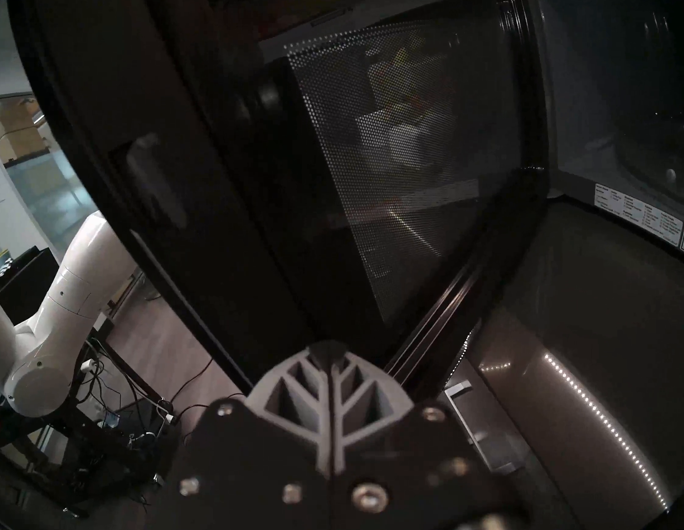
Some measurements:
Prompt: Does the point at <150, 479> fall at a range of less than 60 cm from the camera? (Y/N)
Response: N

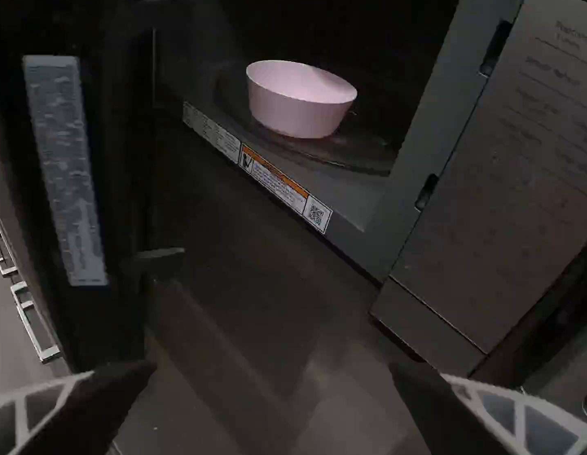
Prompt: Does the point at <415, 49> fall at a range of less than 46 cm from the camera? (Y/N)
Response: N

